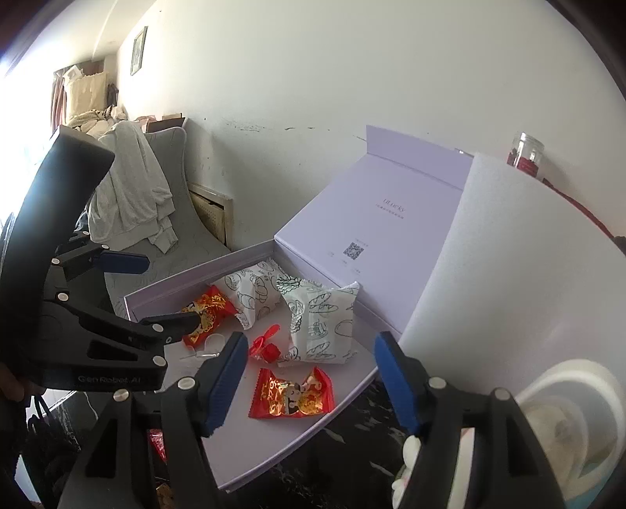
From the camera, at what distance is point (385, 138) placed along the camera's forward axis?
0.329 m

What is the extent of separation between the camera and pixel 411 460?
4.54 inches

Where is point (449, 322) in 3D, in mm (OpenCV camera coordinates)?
(119, 44, 179)

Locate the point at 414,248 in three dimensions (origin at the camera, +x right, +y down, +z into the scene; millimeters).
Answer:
(123, -28, 266)

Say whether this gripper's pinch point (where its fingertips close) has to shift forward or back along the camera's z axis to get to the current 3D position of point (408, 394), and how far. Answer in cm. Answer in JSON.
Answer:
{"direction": "back", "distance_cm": 5.7}

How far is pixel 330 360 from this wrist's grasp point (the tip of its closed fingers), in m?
0.116

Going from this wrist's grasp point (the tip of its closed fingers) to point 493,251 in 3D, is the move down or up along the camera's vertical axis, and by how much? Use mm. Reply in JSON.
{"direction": "up", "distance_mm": 51}

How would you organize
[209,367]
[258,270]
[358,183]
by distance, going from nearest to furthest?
1. [209,367]
2. [258,270]
3. [358,183]

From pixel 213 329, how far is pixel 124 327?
6.51 inches

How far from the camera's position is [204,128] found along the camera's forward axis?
2.407ft

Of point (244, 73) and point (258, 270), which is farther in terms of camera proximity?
point (244, 73)

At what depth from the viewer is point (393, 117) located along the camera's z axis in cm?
38.4

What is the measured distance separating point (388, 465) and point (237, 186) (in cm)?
82.1

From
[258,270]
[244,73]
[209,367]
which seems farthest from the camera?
[244,73]

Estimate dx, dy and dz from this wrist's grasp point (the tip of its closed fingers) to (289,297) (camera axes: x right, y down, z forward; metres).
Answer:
(-0.023, -0.010, 0.110)

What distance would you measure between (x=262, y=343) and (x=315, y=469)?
0.139m

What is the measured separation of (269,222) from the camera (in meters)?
0.733

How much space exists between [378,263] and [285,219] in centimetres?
46.3

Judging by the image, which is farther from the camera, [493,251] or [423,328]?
[423,328]

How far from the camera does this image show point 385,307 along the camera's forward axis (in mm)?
245

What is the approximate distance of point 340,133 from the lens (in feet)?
1.539

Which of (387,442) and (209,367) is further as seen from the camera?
(387,442)

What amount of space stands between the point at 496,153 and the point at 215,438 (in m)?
0.562

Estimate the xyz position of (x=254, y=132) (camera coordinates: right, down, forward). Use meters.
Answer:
(-0.167, -0.409, 0.610)

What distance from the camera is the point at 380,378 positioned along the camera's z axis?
0.802 feet

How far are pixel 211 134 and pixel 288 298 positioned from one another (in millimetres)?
792

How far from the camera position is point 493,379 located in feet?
0.614
